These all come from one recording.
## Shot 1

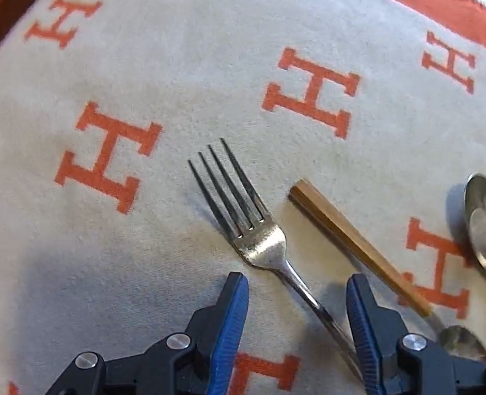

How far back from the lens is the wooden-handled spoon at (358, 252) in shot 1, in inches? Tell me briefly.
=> Looks like 5.1 in.
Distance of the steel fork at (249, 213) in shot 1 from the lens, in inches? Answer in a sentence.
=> I'd estimate 5.3 in.
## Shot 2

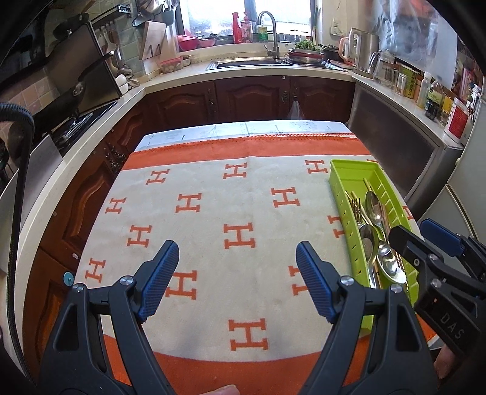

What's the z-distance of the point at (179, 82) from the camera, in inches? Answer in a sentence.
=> It's about 29.7 in away.
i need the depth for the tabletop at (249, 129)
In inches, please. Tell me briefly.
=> About 20.1 in from the camera.
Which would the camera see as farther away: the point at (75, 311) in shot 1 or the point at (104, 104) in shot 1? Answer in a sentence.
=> The point at (104, 104) in shot 1 is deeper.
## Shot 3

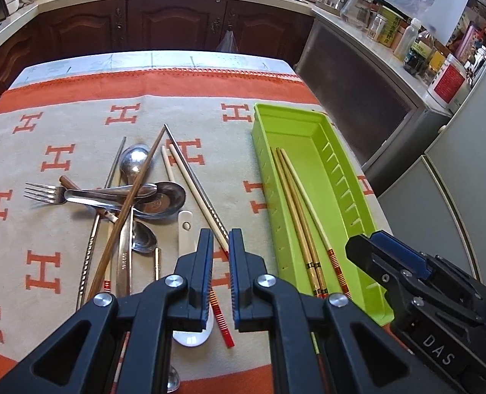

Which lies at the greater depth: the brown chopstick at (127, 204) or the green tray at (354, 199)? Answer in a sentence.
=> The green tray is further away.
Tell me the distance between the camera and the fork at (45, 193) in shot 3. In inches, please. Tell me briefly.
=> Close to 8.0 in.
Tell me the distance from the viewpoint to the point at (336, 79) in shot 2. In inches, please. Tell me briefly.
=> Approximately 29.7 in.
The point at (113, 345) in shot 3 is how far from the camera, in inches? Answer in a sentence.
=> The depth is 2.2 in.
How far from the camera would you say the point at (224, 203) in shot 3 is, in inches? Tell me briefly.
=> Maybe 10.4 in.
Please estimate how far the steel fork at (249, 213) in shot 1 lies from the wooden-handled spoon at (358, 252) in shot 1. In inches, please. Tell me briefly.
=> Around 2.0 in.
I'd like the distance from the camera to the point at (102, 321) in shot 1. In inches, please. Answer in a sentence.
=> Its depth is about 4.7 in.
